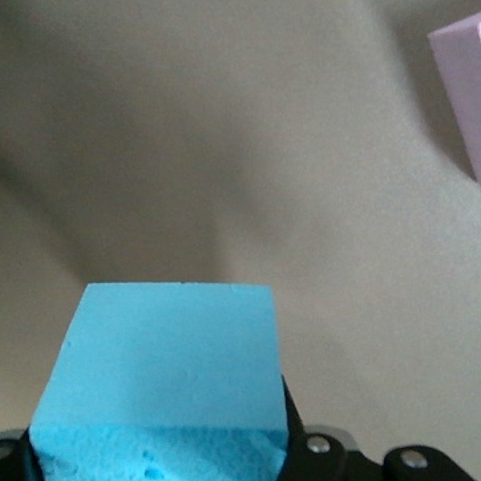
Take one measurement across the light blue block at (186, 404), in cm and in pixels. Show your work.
True size ≈ 5.6 cm
Edge pixels: (39, 404), (283, 404)
Size in the image = 283 - 39 = 244 px
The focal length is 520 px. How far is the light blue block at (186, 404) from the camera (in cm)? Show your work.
Distance from the camera = focal length * true size / size in the image = 520 * 5.6 / 244 = 11.9 cm
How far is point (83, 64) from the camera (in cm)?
21.5
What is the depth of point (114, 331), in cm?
14.0
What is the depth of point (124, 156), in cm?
22.3
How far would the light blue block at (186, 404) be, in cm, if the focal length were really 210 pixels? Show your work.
Distance from the camera = focal length * true size / size in the image = 210 * 5.6 / 244 = 4.8 cm
